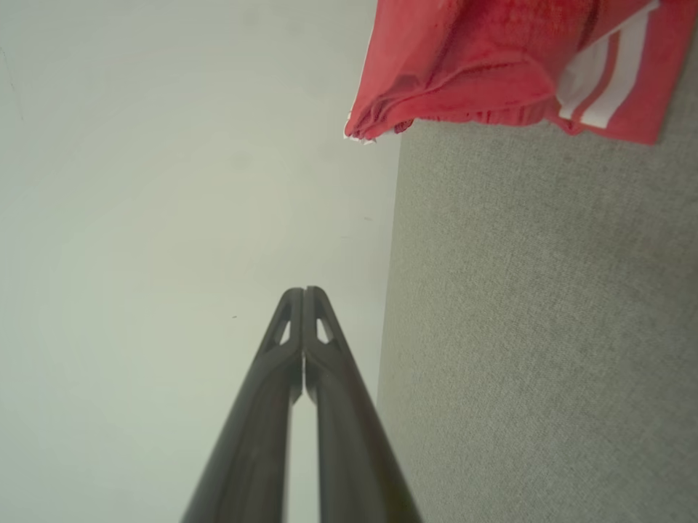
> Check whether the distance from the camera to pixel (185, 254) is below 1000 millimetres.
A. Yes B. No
A
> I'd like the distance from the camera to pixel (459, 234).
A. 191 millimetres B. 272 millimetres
B
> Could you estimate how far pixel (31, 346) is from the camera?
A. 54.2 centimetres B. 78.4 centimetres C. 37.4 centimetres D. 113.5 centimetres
A
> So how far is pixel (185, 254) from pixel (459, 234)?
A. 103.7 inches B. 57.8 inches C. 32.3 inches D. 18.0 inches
D
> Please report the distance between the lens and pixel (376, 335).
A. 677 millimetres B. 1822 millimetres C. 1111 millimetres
A
